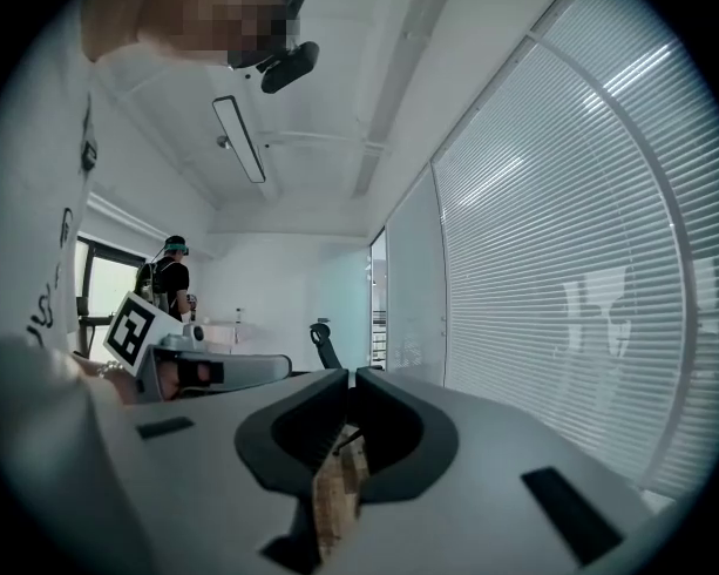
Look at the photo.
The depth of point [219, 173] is 7.4 ft.
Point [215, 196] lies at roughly 9.0 ft from the camera.
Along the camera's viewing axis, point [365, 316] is 10.4 ft out.
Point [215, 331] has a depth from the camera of 7.1 ft.
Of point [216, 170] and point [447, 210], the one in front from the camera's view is point [447, 210].
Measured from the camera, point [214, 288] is 8.9 ft away.
